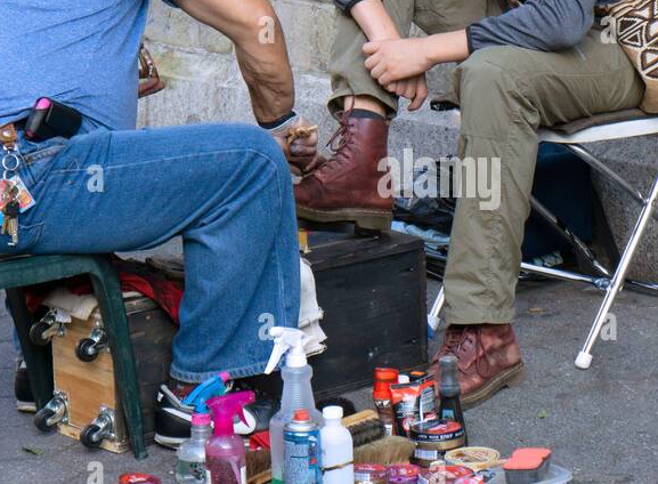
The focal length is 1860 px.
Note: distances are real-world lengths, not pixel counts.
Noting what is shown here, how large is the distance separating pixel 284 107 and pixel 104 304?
68cm

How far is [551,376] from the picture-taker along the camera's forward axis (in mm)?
4765

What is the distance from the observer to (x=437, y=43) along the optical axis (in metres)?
4.71

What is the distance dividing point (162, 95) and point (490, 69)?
8.95ft

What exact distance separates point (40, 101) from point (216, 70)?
277cm

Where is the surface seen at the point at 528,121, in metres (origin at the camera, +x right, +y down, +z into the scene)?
(0.49, -0.30, 4.56)

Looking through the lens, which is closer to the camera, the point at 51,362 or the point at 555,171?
the point at 51,362

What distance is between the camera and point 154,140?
164 inches

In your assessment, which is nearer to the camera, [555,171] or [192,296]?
[192,296]

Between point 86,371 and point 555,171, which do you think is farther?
point 555,171

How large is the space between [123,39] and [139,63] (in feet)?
2.33

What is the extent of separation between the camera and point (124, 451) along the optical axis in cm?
439

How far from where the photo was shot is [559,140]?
4.68 meters

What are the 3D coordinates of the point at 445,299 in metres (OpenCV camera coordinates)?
(0.29, 0.15, 4.69)

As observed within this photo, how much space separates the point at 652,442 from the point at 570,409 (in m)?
0.29

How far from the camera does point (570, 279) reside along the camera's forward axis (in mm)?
5258

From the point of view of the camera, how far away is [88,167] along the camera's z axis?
4.12m

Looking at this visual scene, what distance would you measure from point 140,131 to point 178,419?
0.67 metres

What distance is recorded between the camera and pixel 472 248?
15.0ft

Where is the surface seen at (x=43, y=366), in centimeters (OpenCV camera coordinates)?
(-69, 30, 459)

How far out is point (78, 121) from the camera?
4.17 m
